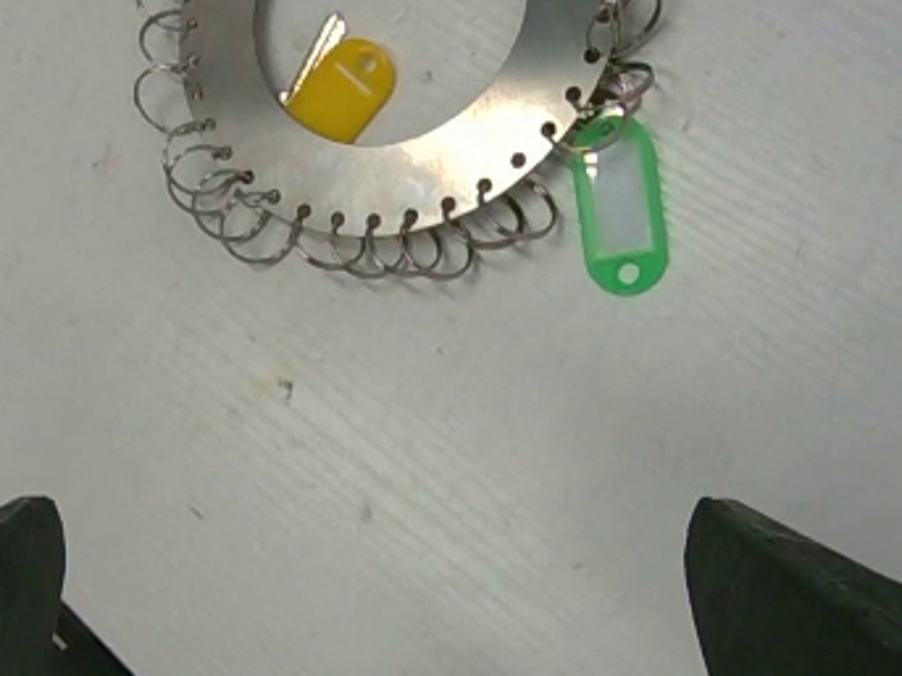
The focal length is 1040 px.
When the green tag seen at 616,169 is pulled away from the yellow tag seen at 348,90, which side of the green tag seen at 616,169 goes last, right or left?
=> Left.
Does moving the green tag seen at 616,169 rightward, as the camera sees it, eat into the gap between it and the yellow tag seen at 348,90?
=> No.
